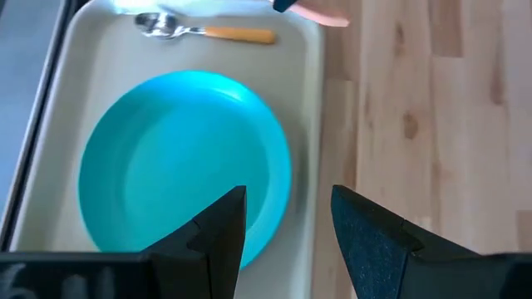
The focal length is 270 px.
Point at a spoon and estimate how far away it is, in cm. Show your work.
Pixel: (158, 24)
Opposite edges: (135, 25), (270, 30)
Apparent size = sqrt((270 - 135)^2 + (30 - 25)^2) = 135 px
Actual size ≈ 18.3 cm
Depth = focal length * actual size / apparent size = 270 * 18.3 / 135 = 36.6 cm
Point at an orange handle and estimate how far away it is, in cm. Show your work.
Pixel: (252, 36)
Opposite edges: (205, 33), (275, 37)
Apparent size = sqrt((275 - 205)^2 + (37 - 33)^2) = 70 px
Actual size ≈ 9.7 cm
Depth = focal length * actual size / apparent size = 270 * 9.7 / 70 = 37.4 cm
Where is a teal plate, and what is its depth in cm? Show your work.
Pixel: (187, 140)
Opposite edges: (84, 153), (290, 178)
Apparent size = sqrt((290 - 84)^2 + (178 - 153)^2) = 208 px
Actual size ≈ 24.7 cm
Depth = focal length * actual size / apparent size = 270 * 24.7 / 208 = 32.1 cm
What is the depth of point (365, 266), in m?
0.078
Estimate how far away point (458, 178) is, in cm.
32.2
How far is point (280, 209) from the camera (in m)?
0.292
